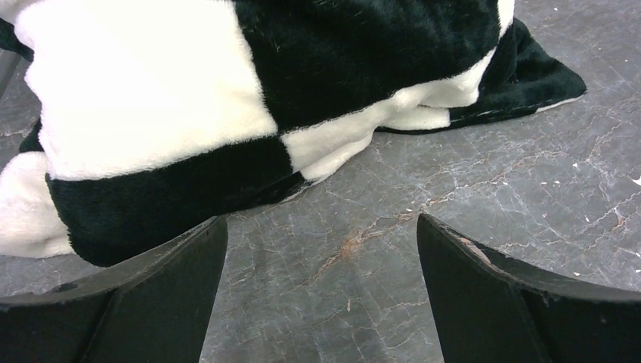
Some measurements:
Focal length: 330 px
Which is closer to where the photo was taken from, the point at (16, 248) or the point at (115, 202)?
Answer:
point at (115, 202)
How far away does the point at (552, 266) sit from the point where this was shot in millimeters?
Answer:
211
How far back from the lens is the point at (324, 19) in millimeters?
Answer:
131
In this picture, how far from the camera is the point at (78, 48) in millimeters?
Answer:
133
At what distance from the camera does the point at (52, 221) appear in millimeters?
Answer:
182
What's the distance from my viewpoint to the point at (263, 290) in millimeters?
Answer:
200
